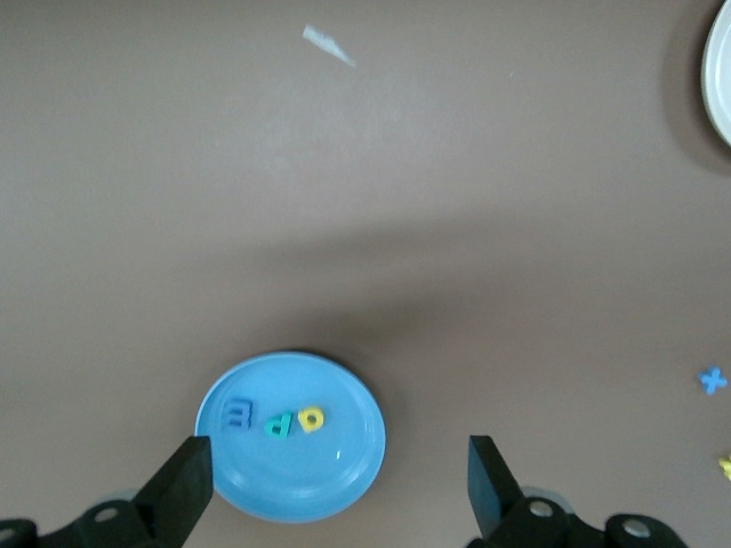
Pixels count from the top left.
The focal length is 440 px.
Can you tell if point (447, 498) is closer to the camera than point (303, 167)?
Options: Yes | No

No

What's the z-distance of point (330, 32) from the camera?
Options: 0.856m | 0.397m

0.397m

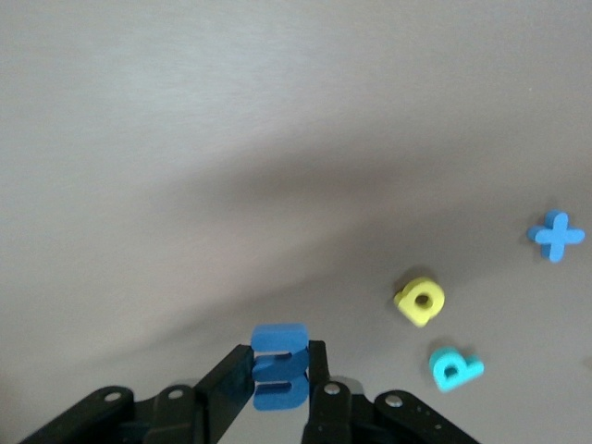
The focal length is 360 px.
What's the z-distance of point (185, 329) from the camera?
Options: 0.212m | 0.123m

0.212m

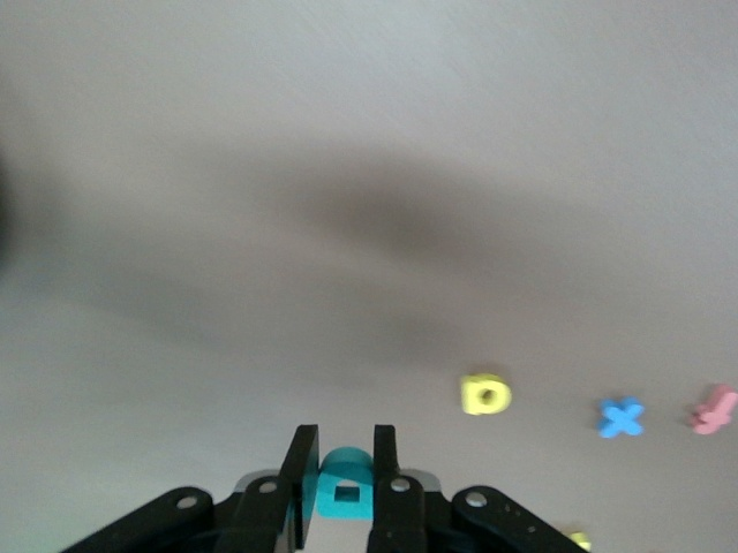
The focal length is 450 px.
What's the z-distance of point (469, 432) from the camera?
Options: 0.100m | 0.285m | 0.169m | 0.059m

0.285m

